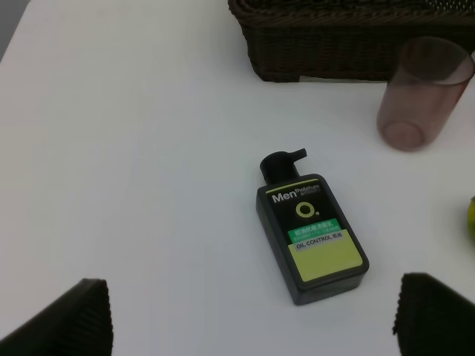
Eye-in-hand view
Q1. For someone facing the lens head-on, which arm, right or left, could reach the pink-purple cup without crossing their body?
A1. left

Q2. A stop to keep the pink-purple cup from being shoved away by the gripper should go on which side of the pink-purple cup, left or right, in the camera's view?
A2. right

Q3. Should the camera pan left to bring the dark green pump bottle near (312,233) to the centre of the shot?
A3. no

